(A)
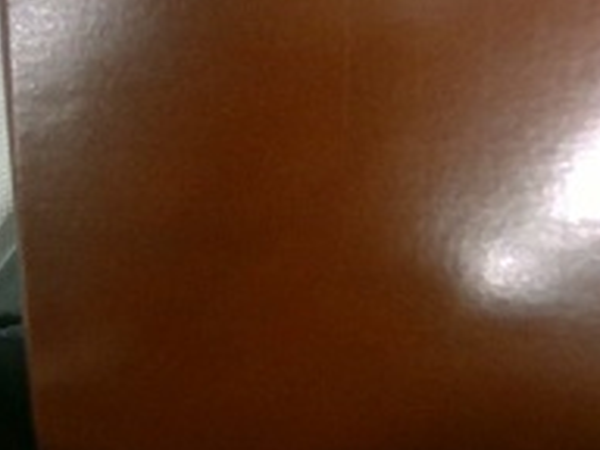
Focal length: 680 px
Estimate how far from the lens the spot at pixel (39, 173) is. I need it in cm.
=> 5.8
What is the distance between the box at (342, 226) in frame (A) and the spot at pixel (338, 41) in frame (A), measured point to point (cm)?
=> 1.6
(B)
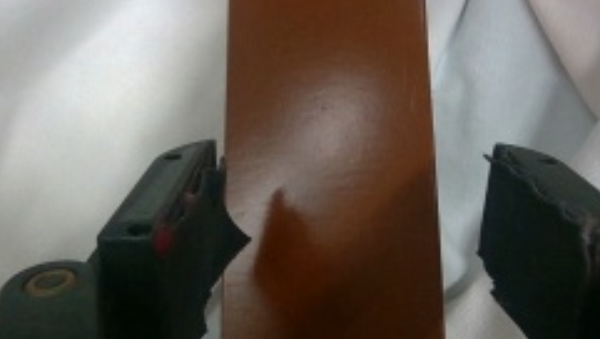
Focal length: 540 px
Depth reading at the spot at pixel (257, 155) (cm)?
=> 12.7
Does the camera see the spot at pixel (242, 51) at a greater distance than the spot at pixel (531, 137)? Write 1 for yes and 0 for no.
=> 0
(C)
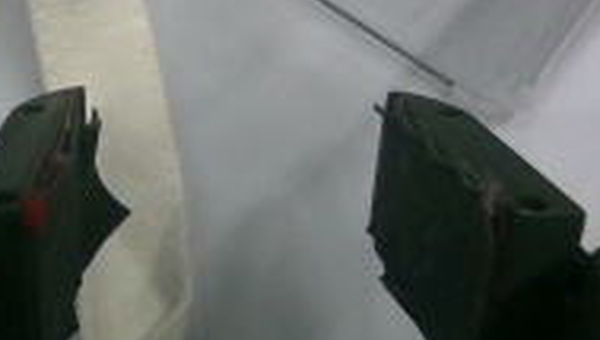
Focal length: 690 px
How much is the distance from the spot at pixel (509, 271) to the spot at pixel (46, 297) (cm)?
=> 5.0
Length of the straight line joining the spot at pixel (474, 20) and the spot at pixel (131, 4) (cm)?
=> 7.7
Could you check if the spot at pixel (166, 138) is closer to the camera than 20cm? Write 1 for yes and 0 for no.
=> 1
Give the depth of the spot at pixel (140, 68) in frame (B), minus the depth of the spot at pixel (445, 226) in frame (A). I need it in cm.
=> 12.7
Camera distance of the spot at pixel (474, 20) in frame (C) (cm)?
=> 16.3
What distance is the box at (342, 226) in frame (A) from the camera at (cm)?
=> 6.1
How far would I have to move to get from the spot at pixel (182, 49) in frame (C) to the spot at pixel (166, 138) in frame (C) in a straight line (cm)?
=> 2.6
